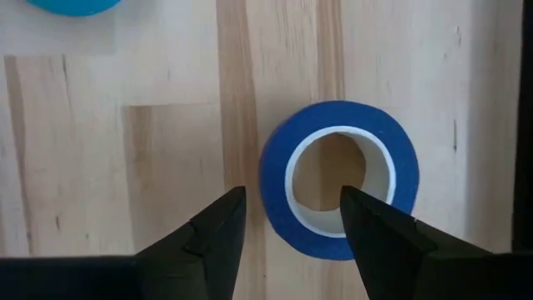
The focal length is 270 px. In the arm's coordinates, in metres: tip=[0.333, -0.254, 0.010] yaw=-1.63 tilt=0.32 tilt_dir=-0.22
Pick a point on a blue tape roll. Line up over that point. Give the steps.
Blue tape roll: pixel (310, 229)
Going straight down, the gripper lands at: (297, 195)
Gap right in the picture ≈ 0.004 m
Gap up in the picture ≈ -0.012 m
Picture right, in the arm's axes = (cos(yaw), sin(yaw)) = (cos(-1.63), sin(-1.63)) = (-0.059, -0.998)
Picture up, in the arm's axes = (-sin(yaw), cos(yaw)) = (0.998, -0.059)
Move = gap right * picture right + gap up * picture up = 0.004 * (-0.059, -0.998) + (-0.012) * (0.998, -0.059) = (-0.012, -0.003) m
Goal = tip + move = (0.333, -0.254) + (-0.012, -0.003) = (0.321, -0.257) m
Length of the move = sqrt((-0.012)^2 + (-0.003)^2) = 0.012 m
Lined up before moving (within 0.02 m)? 0.012 < 0.02, so yes
